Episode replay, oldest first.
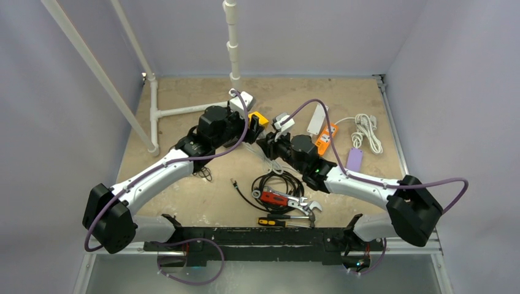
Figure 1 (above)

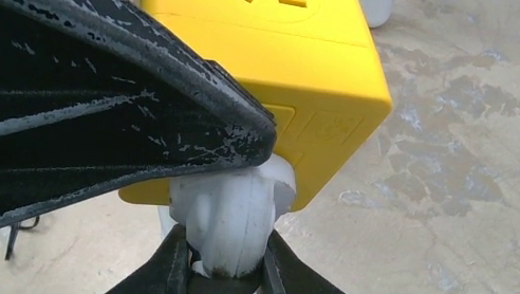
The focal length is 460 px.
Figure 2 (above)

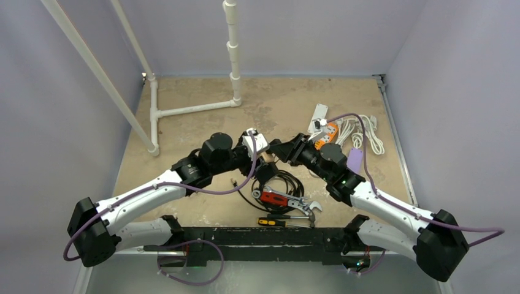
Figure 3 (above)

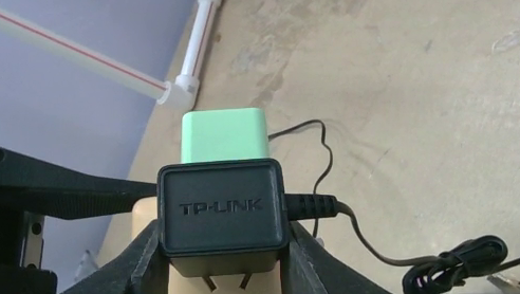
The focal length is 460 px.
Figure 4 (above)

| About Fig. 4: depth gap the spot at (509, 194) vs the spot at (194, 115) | 8 centimeters |
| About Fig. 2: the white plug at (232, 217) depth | 11 centimeters |
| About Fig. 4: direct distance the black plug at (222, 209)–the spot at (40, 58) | 63 centimeters |
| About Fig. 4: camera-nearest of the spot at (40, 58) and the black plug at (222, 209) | The black plug at (222, 209) |
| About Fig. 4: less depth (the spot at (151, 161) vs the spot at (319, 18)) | The spot at (319, 18) |
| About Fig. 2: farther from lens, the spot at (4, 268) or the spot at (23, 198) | The spot at (4, 268) |
